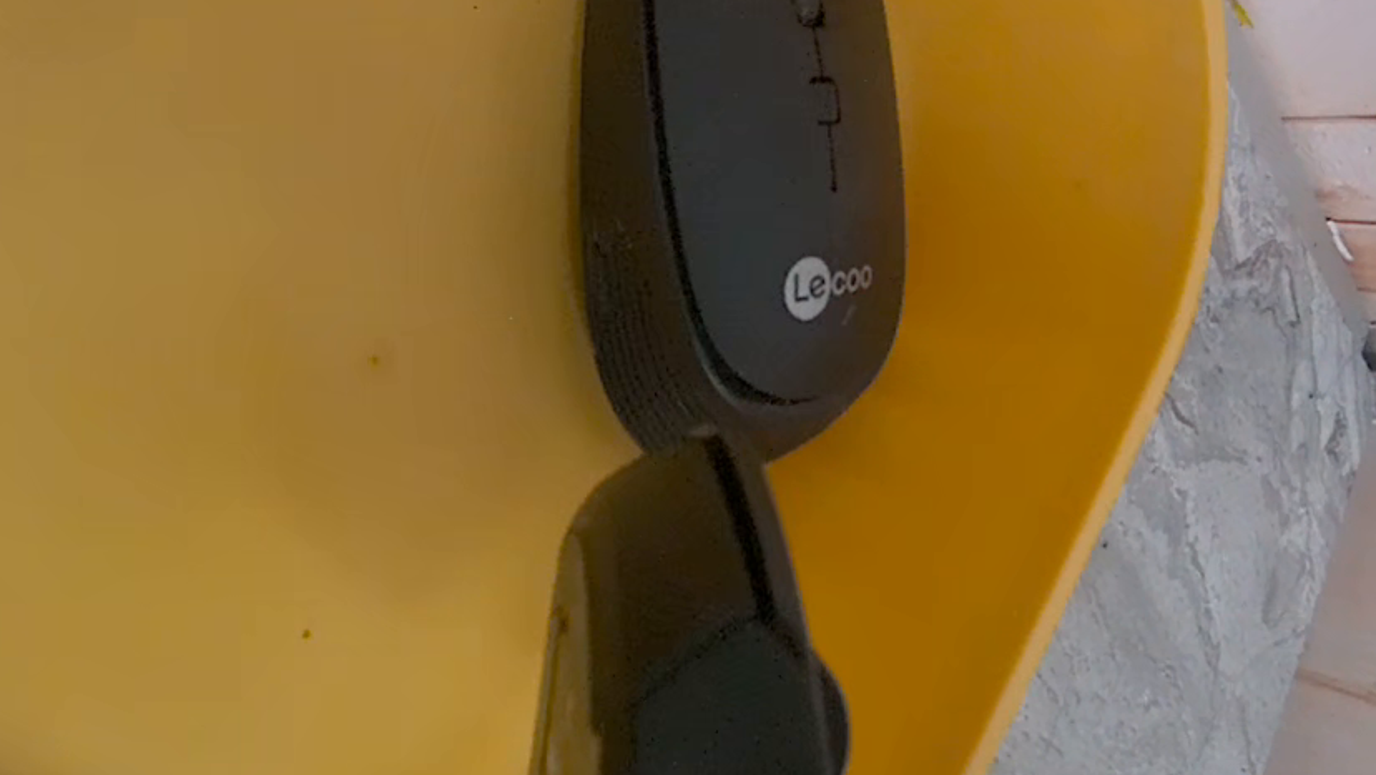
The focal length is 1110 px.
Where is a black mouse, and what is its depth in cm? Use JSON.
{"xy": [745, 153], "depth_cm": 16.5}
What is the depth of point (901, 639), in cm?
18.0
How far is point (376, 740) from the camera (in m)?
0.166
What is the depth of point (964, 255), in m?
0.210
